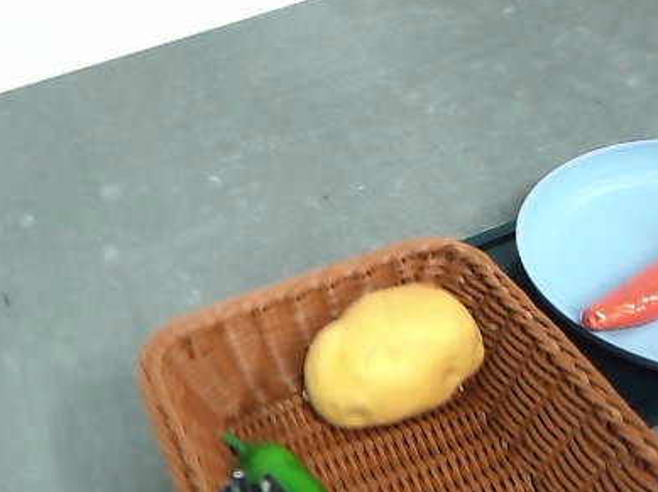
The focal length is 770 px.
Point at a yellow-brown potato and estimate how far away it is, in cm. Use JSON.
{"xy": [403, 345], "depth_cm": 36.6}
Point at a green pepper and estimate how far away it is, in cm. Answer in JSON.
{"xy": [264, 459], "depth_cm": 36.3}
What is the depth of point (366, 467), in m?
0.389
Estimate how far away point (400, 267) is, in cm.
42.0
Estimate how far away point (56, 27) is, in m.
0.687
